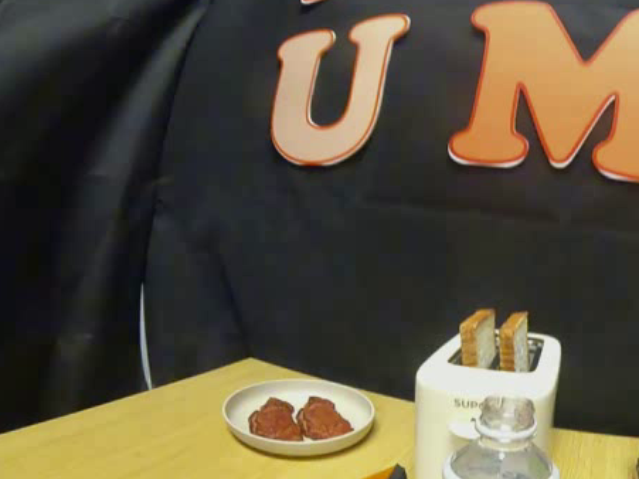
Pixel 206,404 is how far from the camera? Report lengths in mm. Reply in plain English.
=> Pixel 206,404 sits about 588 millimetres away.
am i right that pixel 315,459 is further from camera than pixel 391,139
=> no
Looking at this photo, what's the depth of pixel 245,339? Report lengths in mm. Reply in plain English.
=> About 875 millimetres.
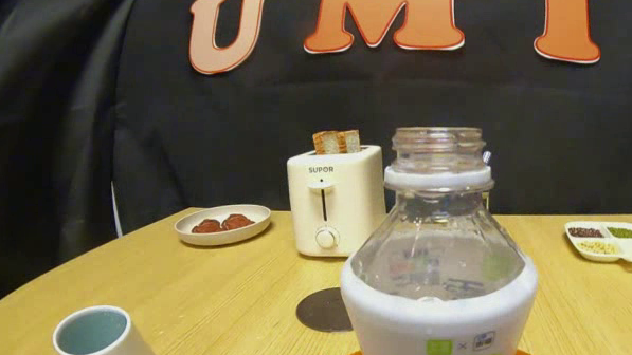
The dark round coaster seen at 325,310 is how far from the camera? Report lengths in mm. Reply in plain English.
=> The dark round coaster seen at 325,310 sits about 329 millimetres away.
am i right that the white toaster seen at 336,200 is further from camera than the uncapped juice bottle seen at 439,314
=> yes
Looking at this photo, what's the depth of pixel 253,94? Report lengths in mm. Reply in plain English.
=> About 772 millimetres.
